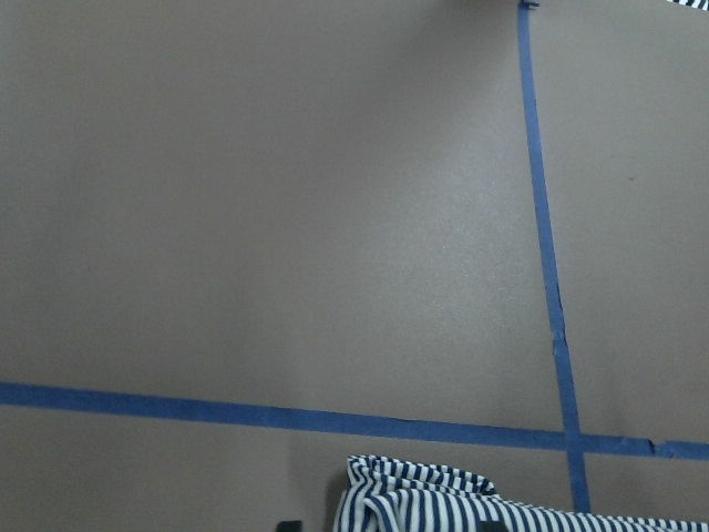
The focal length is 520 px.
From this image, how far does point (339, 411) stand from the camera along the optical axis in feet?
0.871

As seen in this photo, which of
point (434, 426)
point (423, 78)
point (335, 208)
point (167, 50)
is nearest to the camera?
point (434, 426)

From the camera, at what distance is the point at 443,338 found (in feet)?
0.959

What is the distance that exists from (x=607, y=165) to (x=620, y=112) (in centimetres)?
5.8

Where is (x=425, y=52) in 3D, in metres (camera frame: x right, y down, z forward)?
(0.053, -0.161, 0.383)

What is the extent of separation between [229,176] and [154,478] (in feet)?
0.555

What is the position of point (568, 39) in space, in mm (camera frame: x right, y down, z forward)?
(174, -187, 420)

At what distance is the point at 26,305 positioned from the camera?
258 millimetres

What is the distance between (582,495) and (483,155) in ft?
0.708

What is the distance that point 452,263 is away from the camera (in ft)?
1.029

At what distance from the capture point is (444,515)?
218 millimetres

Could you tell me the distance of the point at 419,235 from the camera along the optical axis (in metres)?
0.318

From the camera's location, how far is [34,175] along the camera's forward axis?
287mm

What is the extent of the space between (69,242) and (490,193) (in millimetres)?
253

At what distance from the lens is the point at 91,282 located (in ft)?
0.882

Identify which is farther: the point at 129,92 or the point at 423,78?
the point at 423,78

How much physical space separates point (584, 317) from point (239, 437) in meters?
0.213

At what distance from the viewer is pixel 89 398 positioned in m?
0.246

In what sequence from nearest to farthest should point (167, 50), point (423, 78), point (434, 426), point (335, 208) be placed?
1. point (434, 426)
2. point (335, 208)
3. point (167, 50)
4. point (423, 78)

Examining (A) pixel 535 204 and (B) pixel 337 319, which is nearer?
(B) pixel 337 319

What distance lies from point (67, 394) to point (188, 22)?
0.830ft

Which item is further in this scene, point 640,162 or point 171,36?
point 640,162

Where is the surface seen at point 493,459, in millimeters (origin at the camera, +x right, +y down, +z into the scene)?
(72, 100, 270)
